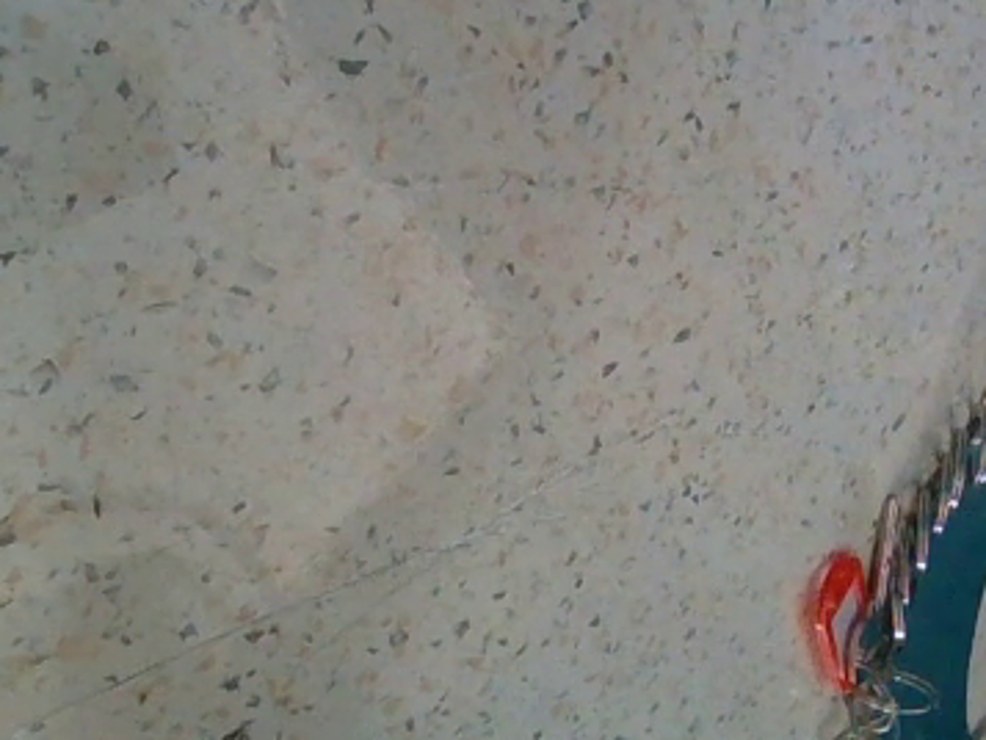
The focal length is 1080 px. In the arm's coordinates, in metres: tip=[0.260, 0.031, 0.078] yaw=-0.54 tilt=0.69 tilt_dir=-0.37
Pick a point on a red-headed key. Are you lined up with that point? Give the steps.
Red-headed key: pixel (827, 619)
Where the gripper would land, going straight down: (180, 374)
Error right in the picture ≈ 0.153 m
Error up in the picture ≈ -0.113 m
Picture right, in the arm's axes = (cos(yaw), sin(yaw)) = (cos(-0.54), sin(-0.54)) = (0.858, -0.514)
Picture up, in the arm's axes = (-sin(yaw), cos(yaw)) = (0.514, 0.858)
Move = error right · picture right + error up · picture up = 0.153 · (0.858, -0.514) + (-0.113) · (0.514, 0.858) = (0.073, -0.176) m
Target = tip + move = (0.260, 0.031) + (0.073, -0.176) = (0.333, -0.145) m
Distance to move = √(0.073² + (-0.176)²) = 0.191 m
Lined up (within 0.02 m)? 0.191 ≥ 0.02, so no
